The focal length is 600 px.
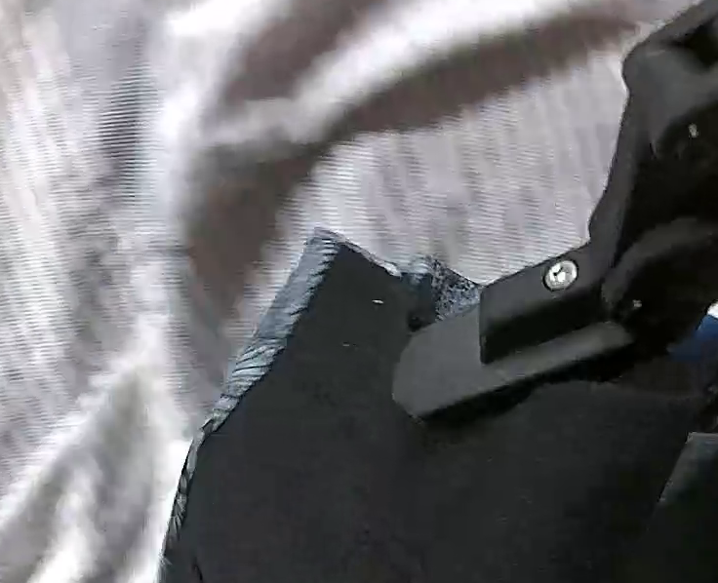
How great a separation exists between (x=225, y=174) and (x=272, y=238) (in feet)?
0.143

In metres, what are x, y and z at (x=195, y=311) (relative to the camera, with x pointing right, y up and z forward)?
(-0.086, -0.007, 0.309)

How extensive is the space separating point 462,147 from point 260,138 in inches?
4.22

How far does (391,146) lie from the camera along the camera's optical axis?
311mm

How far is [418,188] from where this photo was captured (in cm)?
31.8

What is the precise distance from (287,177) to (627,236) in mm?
243

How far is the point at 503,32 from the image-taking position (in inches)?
12.10

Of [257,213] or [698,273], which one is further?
[257,213]

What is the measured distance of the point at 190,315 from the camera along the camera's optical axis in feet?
1.012

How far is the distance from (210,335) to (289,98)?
0.128 m

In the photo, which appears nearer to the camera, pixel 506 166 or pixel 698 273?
pixel 698 273

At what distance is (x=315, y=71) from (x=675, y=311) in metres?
0.250

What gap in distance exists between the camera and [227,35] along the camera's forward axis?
26.4 cm

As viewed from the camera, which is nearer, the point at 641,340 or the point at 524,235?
the point at 641,340

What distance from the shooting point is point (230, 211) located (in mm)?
300

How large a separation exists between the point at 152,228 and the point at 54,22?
13.8 centimetres

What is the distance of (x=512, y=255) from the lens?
0.335m

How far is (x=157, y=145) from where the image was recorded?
11.27 inches

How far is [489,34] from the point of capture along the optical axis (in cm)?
30.5

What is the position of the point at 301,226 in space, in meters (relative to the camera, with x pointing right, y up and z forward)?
(-0.030, 0.034, 0.313)

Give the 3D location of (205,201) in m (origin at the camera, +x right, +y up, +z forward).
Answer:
(-0.077, 0.047, 0.292)
